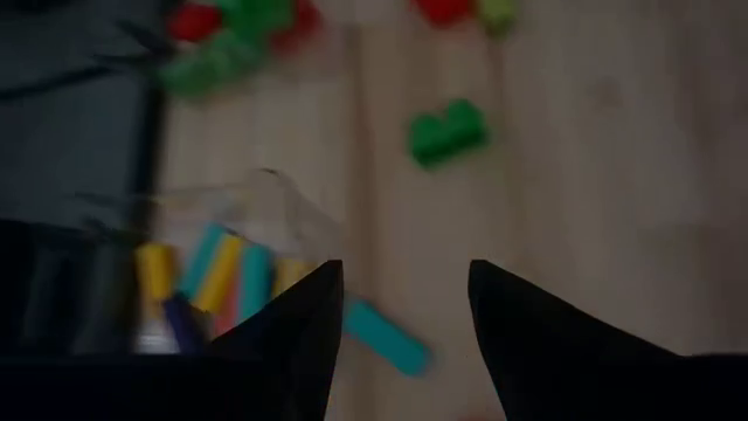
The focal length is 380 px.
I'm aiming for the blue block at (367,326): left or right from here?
Left for the blue block at (367,326).

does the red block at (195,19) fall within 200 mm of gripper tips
No

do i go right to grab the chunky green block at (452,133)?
Yes

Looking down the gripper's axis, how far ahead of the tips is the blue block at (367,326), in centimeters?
About 16.2 cm, forward only.

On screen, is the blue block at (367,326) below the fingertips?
Yes.

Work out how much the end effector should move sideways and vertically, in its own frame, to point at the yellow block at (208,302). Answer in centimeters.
You'd move 17.0 cm left and 14.5 cm down.

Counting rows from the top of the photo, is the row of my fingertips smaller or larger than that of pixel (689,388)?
The row number is smaller for the fingertips.

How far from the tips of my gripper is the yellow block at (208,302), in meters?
The yellow block at (208,302) is 0.306 m away.

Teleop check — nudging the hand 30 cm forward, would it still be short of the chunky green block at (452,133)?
No

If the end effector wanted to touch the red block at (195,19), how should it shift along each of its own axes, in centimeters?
It's 21.5 cm left, 11.7 cm up and 37.3 cm forward.

